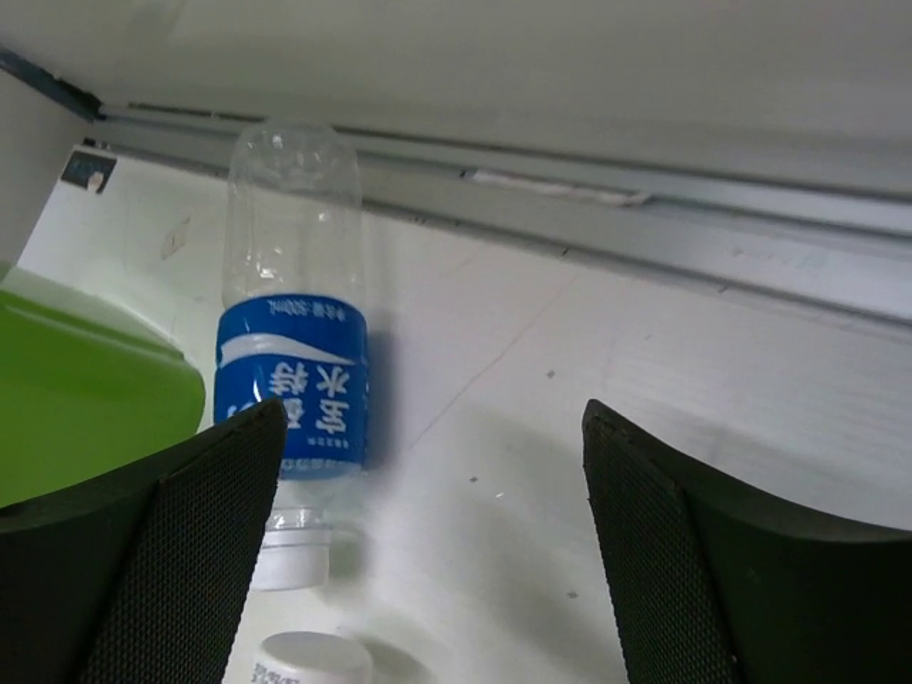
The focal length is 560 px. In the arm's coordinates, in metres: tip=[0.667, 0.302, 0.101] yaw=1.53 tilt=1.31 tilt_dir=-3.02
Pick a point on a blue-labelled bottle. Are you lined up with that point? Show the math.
Blue-labelled bottle: at (292, 328)
Where the gripper would land, going straight down: (543, 458)
Gap right in the image: about -0.082 m
Gap up in the image: about 0.051 m
Image right, in the arm's axes = (cos(yaw), sin(yaw)) = (cos(1.53), sin(1.53)) = (0.041, 0.999)
Image up, in the arm's axes = (-sin(yaw), cos(yaw)) = (-0.999, 0.041)
Move = gap right * image right + gap up * image up = -0.082 * (0.041, 0.999) + 0.051 * (-0.999, 0.041) = (-0.054, -0.080) m
Target = tip + move = (0.667, 0.302) + (-0.054, -0.080) = (0.613, 0.222) m
Distance to move = sqrt((-0.054)^2 + (-0.080)^2) = 0.097 m
Lined up (within 0.02 m)? 0.097 >= 0.02, so no
